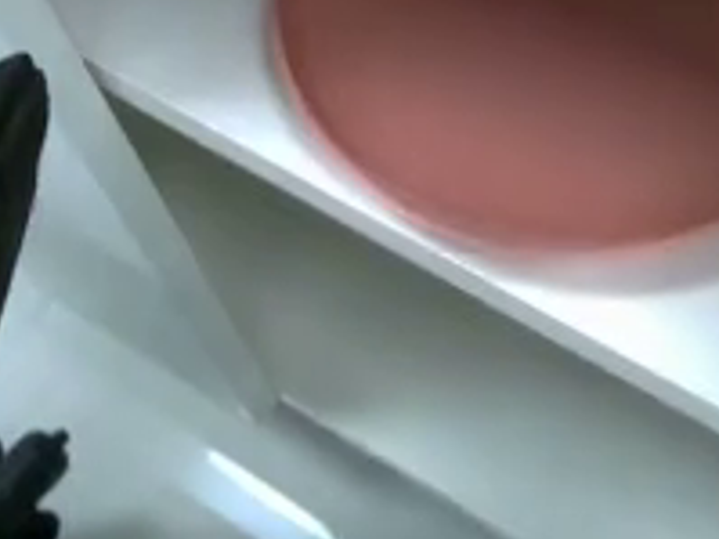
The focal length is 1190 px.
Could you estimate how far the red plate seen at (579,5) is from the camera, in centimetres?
31.9 cm or so.
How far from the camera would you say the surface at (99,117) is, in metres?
It's roughly 0.377 m from the lens.
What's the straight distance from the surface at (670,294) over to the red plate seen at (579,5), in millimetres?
approx 84 mm
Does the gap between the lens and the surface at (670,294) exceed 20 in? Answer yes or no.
no
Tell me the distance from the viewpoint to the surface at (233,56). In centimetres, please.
Depth: 34.7 cm.
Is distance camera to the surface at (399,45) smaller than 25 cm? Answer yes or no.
no
